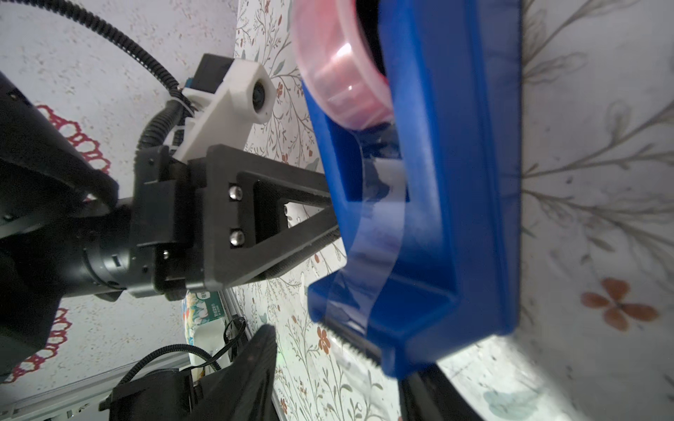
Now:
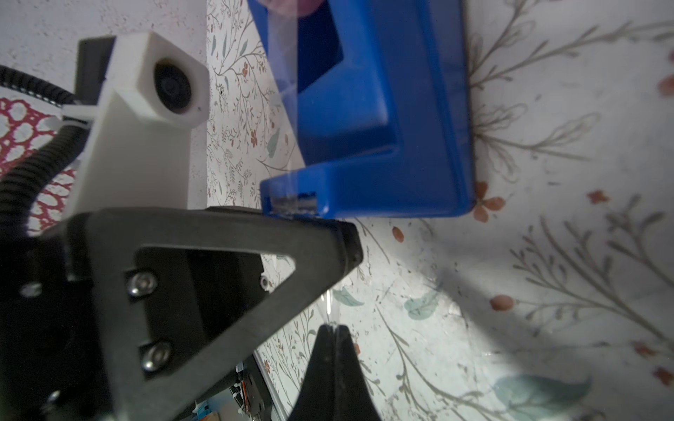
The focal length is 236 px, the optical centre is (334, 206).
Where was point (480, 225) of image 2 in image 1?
[614, 331]
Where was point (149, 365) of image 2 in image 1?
moved
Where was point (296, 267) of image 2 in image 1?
moved
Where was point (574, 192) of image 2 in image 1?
out of view
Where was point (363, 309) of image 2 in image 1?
hidden
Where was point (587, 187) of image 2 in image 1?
out of view
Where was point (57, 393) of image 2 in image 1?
moved
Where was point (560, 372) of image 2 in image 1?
out of view
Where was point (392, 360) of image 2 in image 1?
out of view
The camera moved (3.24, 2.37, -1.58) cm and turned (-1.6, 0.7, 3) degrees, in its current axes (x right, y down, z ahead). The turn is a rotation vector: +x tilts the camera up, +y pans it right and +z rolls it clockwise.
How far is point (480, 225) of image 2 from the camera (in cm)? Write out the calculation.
Match in image 1: (614, 331)
Lens distortion: small, but non-square pixels can throw off triangulation
Depth by eye ≈ 9.3 cm
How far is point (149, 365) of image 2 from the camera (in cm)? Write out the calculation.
Match in image 1: it moved, so can't triangulate
Depth by eye ≈ 6.6 cm
